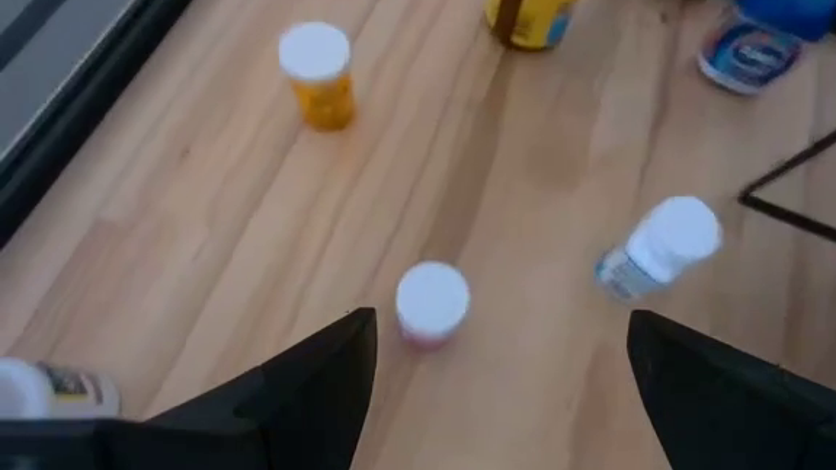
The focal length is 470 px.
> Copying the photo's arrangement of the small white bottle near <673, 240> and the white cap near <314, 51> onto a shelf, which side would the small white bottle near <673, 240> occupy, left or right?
right
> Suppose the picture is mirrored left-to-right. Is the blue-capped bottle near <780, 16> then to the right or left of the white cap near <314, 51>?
left
